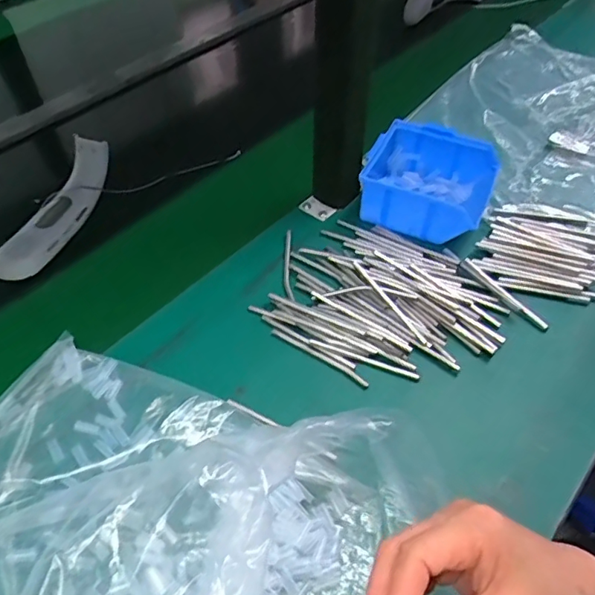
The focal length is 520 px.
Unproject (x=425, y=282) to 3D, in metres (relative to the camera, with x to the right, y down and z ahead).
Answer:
(0.130, -0.015, 0.529)

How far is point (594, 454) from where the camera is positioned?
42.9 centimetres

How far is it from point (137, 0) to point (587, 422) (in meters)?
1.53

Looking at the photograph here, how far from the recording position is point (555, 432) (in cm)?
44.2

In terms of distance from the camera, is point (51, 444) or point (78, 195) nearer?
point (51, 444)

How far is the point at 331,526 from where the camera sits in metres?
0.39

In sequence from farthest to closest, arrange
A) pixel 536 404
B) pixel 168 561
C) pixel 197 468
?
pixel 536 404, pixel 197 468, pixel 168 561

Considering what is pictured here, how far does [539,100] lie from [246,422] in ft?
2.16

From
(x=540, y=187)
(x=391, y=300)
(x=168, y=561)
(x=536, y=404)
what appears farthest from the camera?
(x=540, y=187)

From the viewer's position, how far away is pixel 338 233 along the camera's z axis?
591mm

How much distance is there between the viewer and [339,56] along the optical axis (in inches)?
19.25

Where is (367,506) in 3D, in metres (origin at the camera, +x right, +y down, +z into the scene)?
(0.054, 0.161, 0.400)

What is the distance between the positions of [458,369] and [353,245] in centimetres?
18.2

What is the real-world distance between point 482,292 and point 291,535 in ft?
1.00

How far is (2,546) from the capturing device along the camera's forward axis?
379 mm

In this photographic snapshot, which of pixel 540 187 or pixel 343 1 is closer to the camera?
pixel 343 1

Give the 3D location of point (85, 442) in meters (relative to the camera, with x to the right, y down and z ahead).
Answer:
(-0.176, 0.121, 0.431)

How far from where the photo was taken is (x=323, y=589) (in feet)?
1.20

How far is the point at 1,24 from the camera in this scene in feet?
3.51

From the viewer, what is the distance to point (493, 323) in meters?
0.51

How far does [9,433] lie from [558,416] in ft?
1.54

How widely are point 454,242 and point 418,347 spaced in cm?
14.8

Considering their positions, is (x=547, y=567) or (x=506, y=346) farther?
(x=506, y=346)
